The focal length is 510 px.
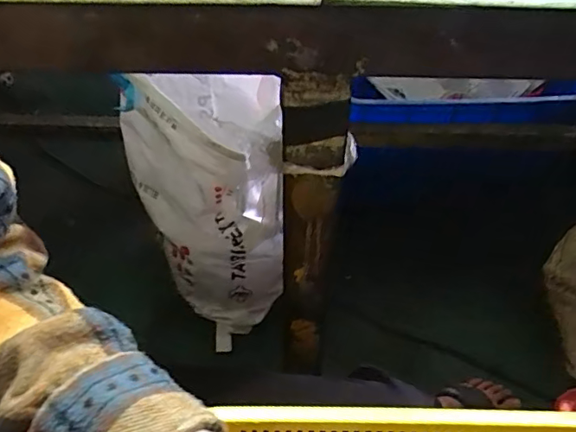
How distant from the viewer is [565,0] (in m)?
0.33

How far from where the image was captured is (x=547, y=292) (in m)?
1.15

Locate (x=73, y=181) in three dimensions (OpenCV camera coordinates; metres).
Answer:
(-0.616, -0.100, 1.468)

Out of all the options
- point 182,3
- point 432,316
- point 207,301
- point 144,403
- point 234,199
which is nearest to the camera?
point 144,403

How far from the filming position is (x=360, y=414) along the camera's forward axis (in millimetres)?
359

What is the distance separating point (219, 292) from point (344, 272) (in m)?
0.35

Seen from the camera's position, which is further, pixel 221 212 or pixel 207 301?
pixel 207 301

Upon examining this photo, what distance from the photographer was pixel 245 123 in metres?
1.11

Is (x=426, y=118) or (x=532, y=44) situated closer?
(x=532, y=44)

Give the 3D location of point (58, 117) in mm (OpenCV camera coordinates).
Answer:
(-505, -216, 1125)

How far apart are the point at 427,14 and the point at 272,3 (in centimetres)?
10.0

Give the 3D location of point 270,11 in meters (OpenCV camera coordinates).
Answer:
(-0.011, -0.132, 0.330)

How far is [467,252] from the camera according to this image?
1.21 metres

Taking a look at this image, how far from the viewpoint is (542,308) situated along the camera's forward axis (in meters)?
1.16

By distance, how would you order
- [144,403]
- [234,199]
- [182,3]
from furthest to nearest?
[234,199]
[182,3]
[144,403]

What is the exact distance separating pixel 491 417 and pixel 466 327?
0.91 metres

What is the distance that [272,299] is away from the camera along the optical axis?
1.11 m

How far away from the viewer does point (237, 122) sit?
112.2cm

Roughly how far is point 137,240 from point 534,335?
1.08m

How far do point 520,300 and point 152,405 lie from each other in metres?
1.11

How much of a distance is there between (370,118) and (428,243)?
32.9cm

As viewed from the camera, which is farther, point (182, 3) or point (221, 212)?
point (221, 212)

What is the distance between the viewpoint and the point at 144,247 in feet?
4.95
